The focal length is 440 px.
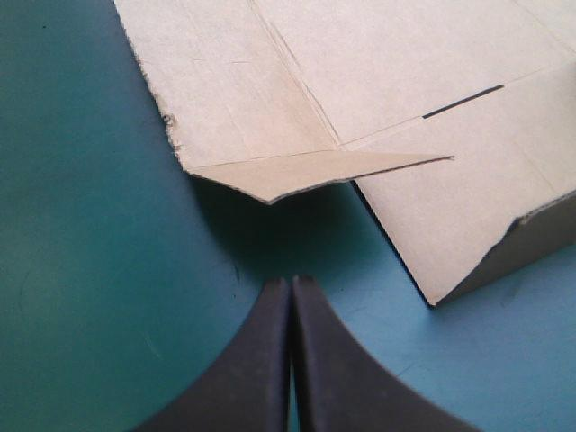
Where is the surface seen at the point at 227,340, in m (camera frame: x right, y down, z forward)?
(-0.029, 0.075, 0.227)

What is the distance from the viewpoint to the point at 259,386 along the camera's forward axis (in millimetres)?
70

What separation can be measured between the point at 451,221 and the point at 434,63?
0.120 m

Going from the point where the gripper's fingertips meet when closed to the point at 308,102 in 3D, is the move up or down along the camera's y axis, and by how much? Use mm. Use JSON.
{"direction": "up", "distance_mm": 93}

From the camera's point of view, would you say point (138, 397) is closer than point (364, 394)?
No

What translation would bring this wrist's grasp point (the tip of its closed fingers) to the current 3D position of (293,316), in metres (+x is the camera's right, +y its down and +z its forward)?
(0.000, -0.005, -0.023)

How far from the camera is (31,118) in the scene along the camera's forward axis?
305 millimetres

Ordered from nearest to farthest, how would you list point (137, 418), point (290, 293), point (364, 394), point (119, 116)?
point (364, 394) < point (290, 293) < point (137, 418) < point (119, 116)

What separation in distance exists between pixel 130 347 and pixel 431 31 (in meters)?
0.285

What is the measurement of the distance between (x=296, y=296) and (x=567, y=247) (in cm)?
20.3

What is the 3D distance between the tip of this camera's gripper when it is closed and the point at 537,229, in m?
0.106

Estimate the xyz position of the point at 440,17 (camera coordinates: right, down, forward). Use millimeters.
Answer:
(114, -130, 329)

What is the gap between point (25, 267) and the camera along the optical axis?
0.252 metres

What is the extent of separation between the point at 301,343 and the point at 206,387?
22 mm

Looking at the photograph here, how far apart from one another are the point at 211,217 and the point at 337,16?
7.25 inches

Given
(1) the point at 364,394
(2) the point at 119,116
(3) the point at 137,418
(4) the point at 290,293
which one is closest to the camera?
(1) the point at 364,394

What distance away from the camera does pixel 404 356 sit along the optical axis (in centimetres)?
21.9

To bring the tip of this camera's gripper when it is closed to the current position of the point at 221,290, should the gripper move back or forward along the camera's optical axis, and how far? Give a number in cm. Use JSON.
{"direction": "forward", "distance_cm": 12.0}

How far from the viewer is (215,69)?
0.317m

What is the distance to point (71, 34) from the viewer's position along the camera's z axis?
34.3 centimetres

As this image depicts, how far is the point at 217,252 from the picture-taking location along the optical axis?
0.823 ft

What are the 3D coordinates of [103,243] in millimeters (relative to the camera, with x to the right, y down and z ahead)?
(-104, 28, 257)

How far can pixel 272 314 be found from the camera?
9.5 cm

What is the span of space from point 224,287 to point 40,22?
0.267 meters

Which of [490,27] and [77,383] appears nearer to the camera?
[77,383]

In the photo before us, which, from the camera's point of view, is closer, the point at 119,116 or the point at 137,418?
the point at 137,418

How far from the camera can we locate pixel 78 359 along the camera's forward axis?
0.744 feet
